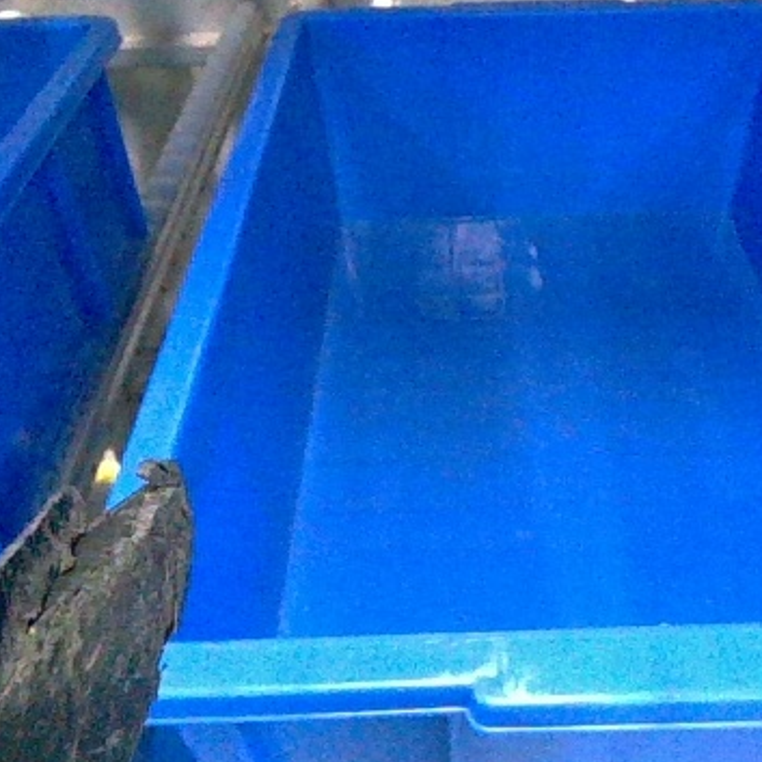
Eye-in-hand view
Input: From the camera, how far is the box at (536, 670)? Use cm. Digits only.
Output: 22.4
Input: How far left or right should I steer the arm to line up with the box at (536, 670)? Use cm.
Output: 0.9 to the right
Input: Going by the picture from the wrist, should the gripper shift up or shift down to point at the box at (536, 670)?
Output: down
